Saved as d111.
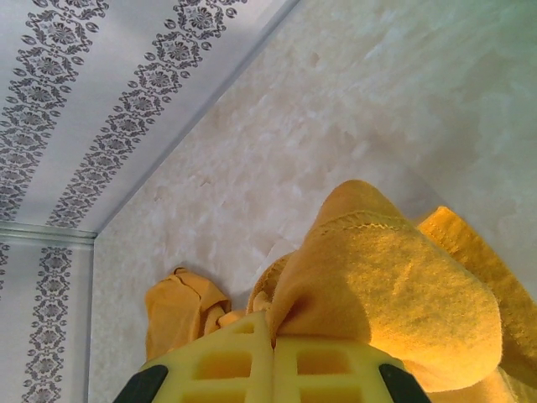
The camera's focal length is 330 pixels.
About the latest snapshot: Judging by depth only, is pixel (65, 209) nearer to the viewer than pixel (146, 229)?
No.
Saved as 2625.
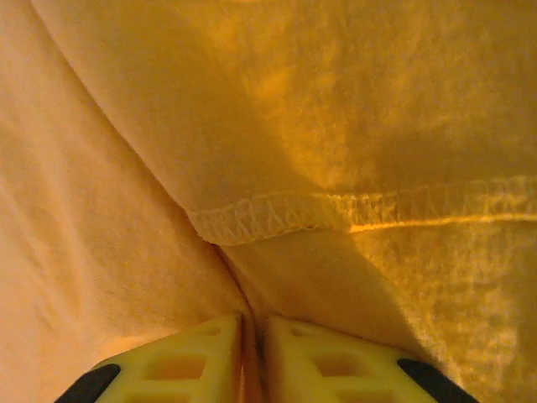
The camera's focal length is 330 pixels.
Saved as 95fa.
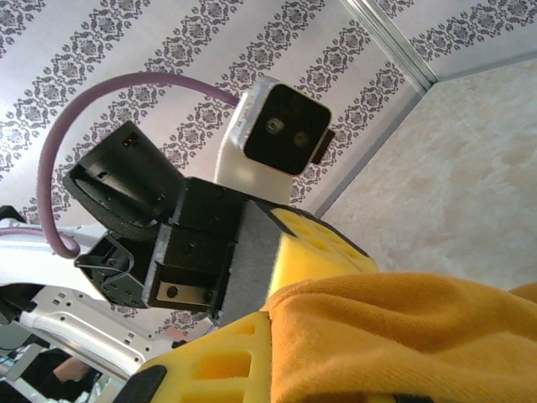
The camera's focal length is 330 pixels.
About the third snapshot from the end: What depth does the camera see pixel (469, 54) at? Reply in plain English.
Pixel (469, 54) lies at roughly 24 cm from the camera.
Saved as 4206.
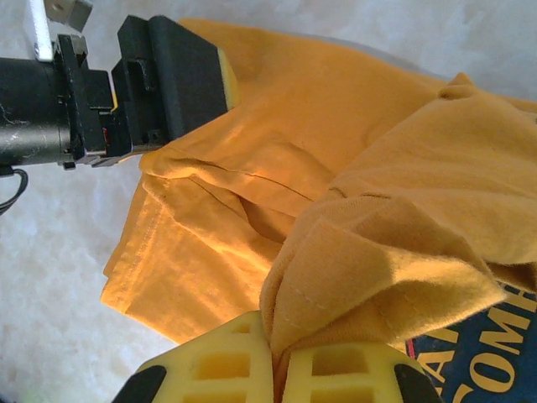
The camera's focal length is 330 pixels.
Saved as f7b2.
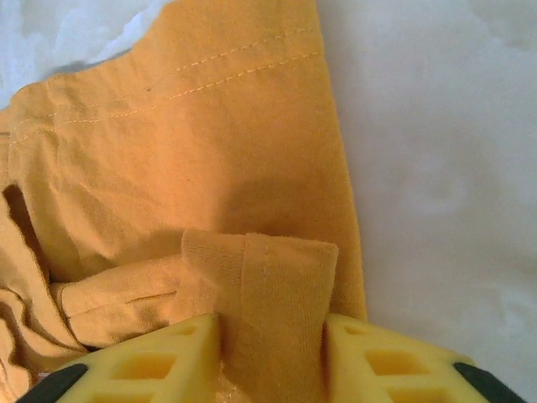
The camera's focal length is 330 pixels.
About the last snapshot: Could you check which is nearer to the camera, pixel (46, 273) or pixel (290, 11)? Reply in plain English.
In the comparison between pixel (46, 273) and pixel (290, 11), the closer to the camera is pixel (290, 11).
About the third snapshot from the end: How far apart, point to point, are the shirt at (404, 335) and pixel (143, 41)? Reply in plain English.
The shirt at (404, 335) and pixel (143, 41) sit about 78 cm from each other.
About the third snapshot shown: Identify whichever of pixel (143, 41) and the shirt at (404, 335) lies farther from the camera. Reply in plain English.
Of the pair pixel (143, 41) and the shirt at (404, 335), the one farther out is pixel (143, 41).
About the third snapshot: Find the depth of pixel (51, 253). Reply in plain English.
The range from the camera to pixel (51, 253) is 30 cm.
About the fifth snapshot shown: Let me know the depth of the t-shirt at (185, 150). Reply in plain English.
Looking through the camera, the t-shirt at (185, 150) is about 10 cm away.
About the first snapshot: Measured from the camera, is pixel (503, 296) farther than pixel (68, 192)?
No.
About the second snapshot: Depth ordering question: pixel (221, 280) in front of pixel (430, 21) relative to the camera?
No.
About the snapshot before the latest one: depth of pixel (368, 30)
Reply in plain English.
Pixel (368, 30) lies at roughly 24 cm from the camera.
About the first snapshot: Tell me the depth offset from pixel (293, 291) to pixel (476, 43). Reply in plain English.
The extra depth of pixel (476, 43) over pixel (293, 291) is 16 cm.
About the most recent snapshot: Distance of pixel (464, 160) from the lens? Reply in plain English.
The camera sees pixel (464, 160) at a depth of 8 cm.
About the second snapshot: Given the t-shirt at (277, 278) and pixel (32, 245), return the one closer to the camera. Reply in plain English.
Of the t-shirt at (277, 278) and pixel (32, 245), the shallower in depth is the t-shirt at (277, 278).
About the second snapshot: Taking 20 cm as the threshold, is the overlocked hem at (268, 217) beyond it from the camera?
No.
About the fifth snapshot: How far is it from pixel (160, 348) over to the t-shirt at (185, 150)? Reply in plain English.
The distance of pixel (160, 348) from the t-shirt at (185, 150) is about 6 cm.
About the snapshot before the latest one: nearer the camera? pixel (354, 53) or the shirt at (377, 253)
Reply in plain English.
Comparing pixel (354, 53) with the shirt at (377, 253), the nearer to the camera is the shirt at (377, 253).
